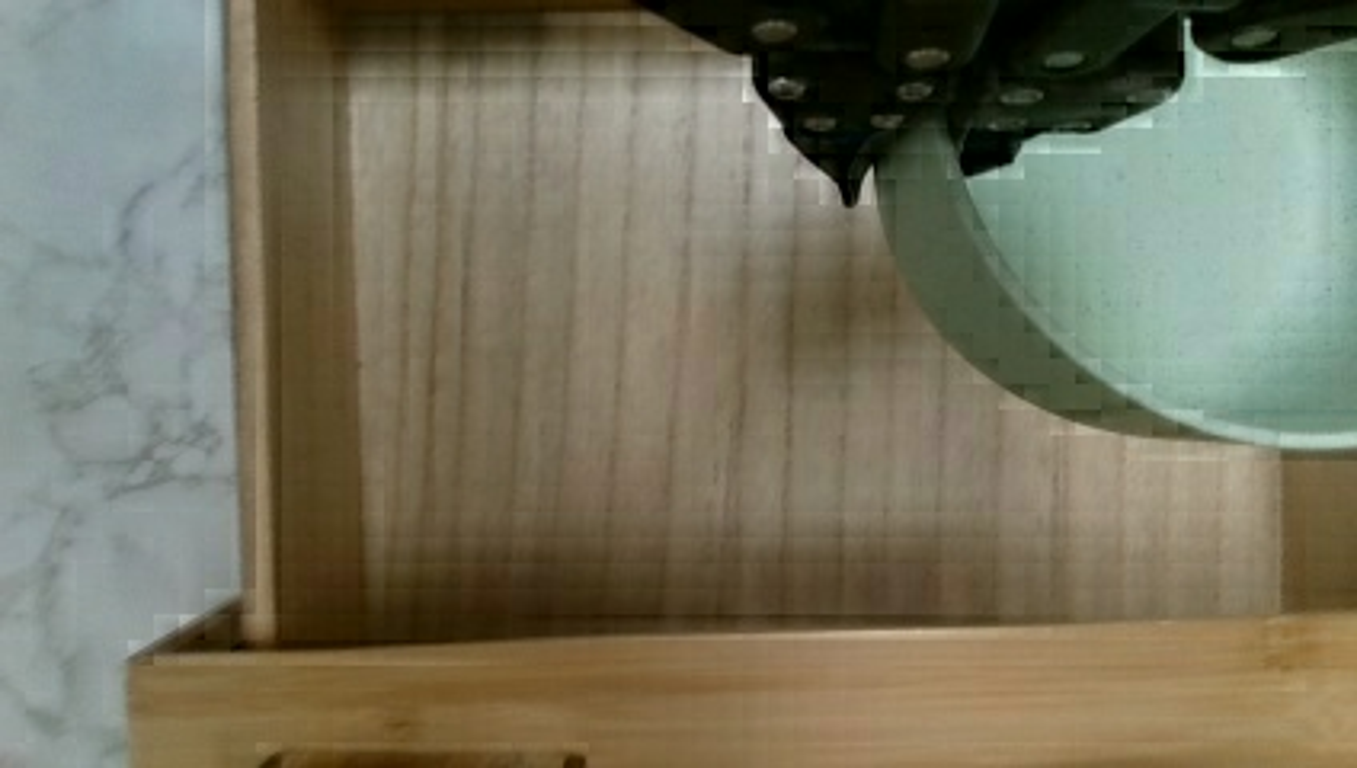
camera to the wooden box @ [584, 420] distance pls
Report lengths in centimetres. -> 35.6
